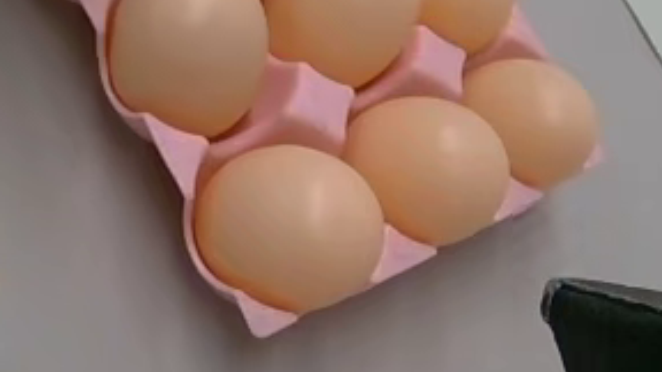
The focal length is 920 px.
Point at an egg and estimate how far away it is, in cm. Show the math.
Position in the image: (288, 219)
Endpoints: (198, 196), (379, 256)
Size in the image = √((379 - 198)² + (256 - 196)²) = 191 px
True size ≈ 4.2 cm
Distance = focal length · true size / size in the image = 920 · 4.2 / 191 = 20.2 cm
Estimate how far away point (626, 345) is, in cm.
8.5
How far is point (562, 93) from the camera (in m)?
0.25
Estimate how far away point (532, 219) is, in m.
0.28
